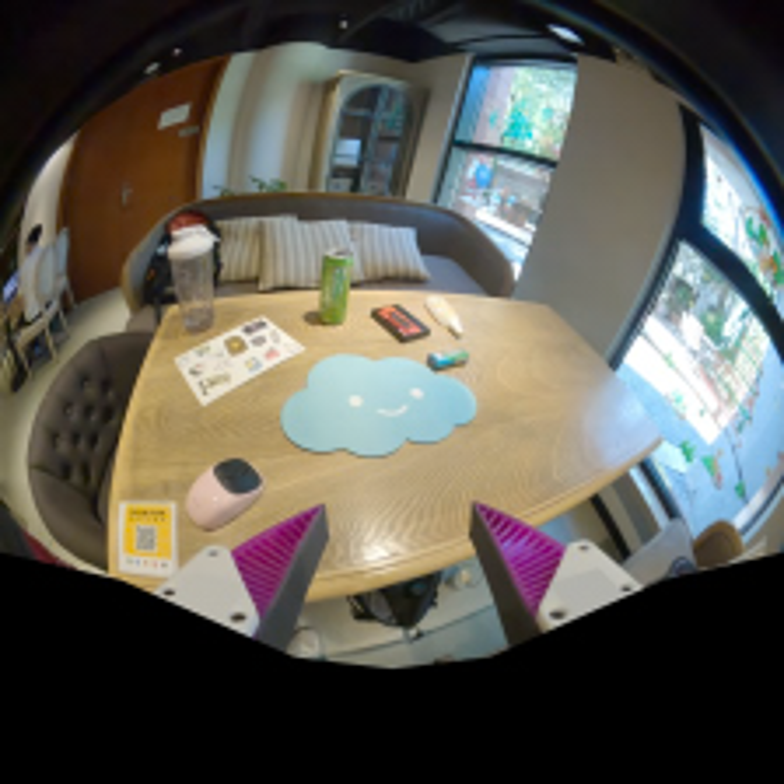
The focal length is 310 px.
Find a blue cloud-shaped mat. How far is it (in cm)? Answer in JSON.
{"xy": [376, 407], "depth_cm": 46.7}
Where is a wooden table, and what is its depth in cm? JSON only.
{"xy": [526, 439], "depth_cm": 47.6}
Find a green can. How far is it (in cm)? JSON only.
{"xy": [337, 288], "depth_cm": 55.5}
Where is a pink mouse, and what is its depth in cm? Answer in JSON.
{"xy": [225, 495], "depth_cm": 29.1}
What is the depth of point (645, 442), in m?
0.53
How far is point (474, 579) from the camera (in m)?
0.87
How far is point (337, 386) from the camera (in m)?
0.48
